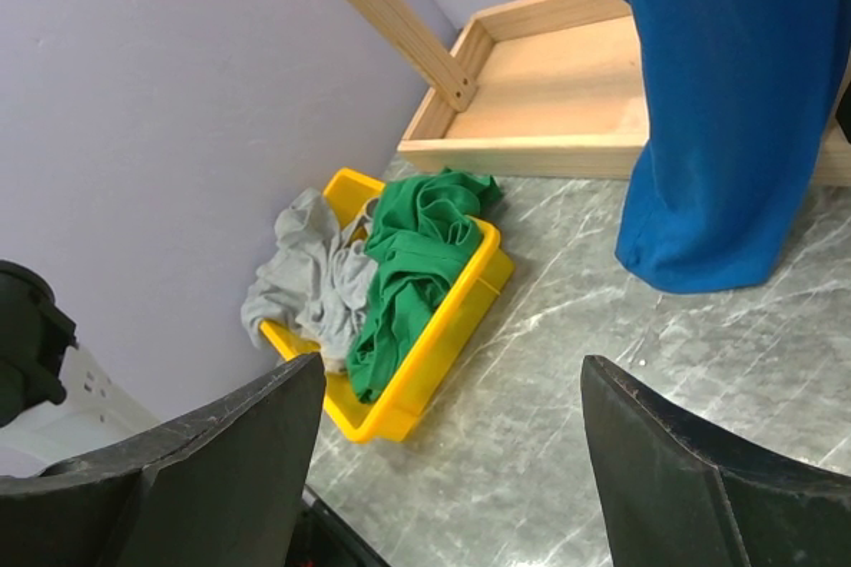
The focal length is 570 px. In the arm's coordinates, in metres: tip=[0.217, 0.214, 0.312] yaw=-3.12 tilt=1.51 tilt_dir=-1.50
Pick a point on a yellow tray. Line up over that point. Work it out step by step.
Yellow tray: pixel (390, 418)
Spot straight below the gripper: (771, 552)
Error right in the picture ≈ -0.296 m
Error up in the picture ≈ 0.148 m
Picture right, in the arm's axes = (cos(yaw), sin(yaw)) = (cos(-3.12), sin(-3.12)) = (-1.000, -0.022)
Picture up, in the arm's axes = (-sin(yaw), cos(yaw)) = (0.022, -1.000)
Move = error right * picture right + error up * picture up = -0.296 * (-1.000, -0.022) + 0.148 * (0.022, -1.000) = (0.299, -0.141) m
Target = tip + move = (0.217, 0.214) + (0.299, -0.141) = (0.516, 0.073) m
Distance to move = sqrt(0.299^2 + (-0.141)^2) = 0.331 m
Already lined up (within 0.02 m)? 0.331 >= 0.02, so no
